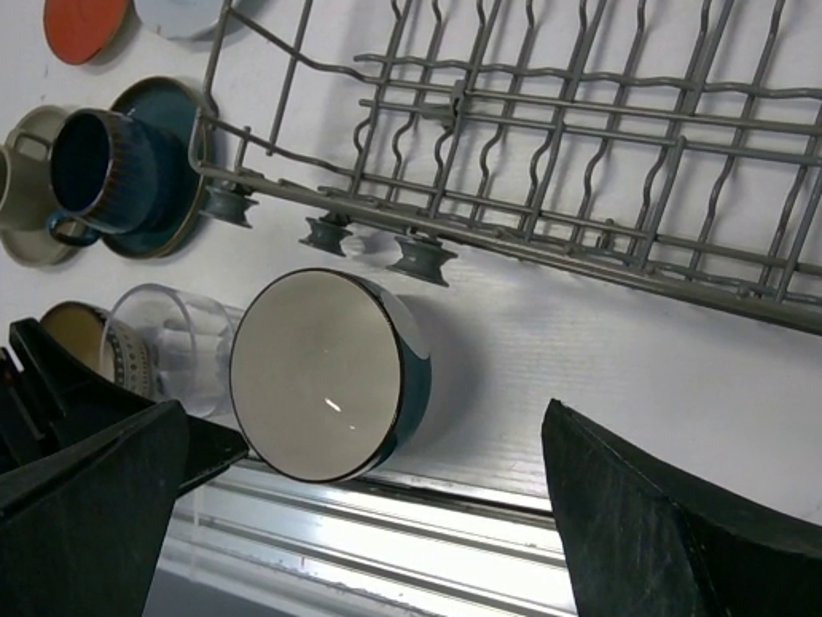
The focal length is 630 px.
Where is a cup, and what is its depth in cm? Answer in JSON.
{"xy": [113, 165], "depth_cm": 41.4}
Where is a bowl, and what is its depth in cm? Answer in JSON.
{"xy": [330, 364], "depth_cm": 34.4}
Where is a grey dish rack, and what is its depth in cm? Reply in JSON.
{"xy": [596, 107], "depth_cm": 31.3}
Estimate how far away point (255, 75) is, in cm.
44.2
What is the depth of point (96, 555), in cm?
10.5
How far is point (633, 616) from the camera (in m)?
0.096
